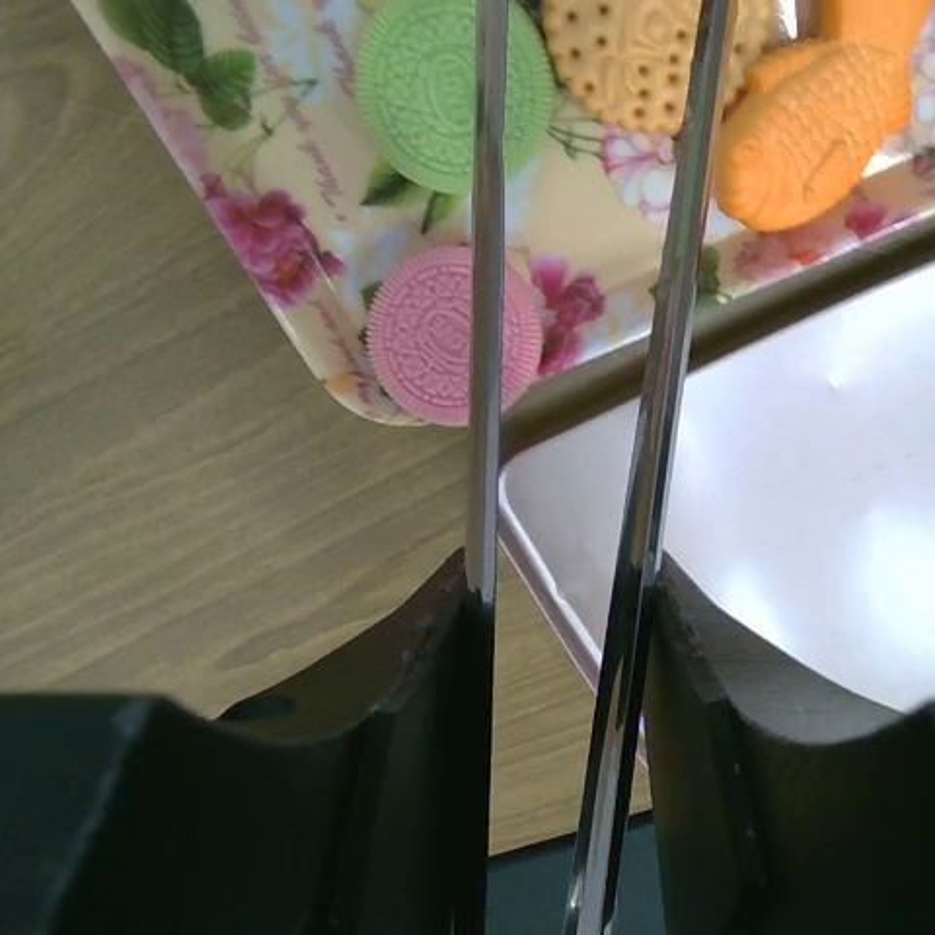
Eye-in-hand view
Suppose the beige waffle round at pixel <610, 59> gets towed away from the green cookie at pixel <425, 88>. Which side of the beige waffle round at pixel <610, 59> is at the back, left or right? Format: JSON
=> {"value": "left"}
If a cursor that belongs on the beige waffle round at pixel <610, 59> sat on the green cookie at pixel <425, 88> instead, which way would it be off, left or right? Format: JSON
=> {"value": "left"}
